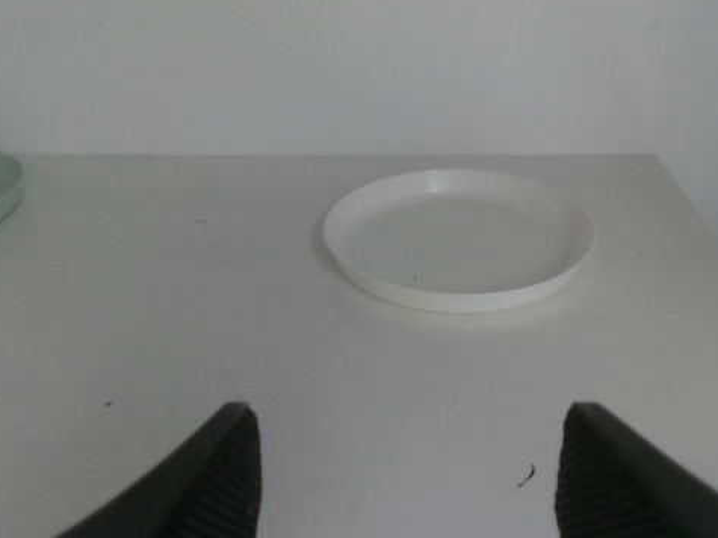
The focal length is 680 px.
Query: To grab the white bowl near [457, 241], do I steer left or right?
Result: Looks like right.
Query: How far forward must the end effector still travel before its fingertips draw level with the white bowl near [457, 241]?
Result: Estimated 14.2 inches.
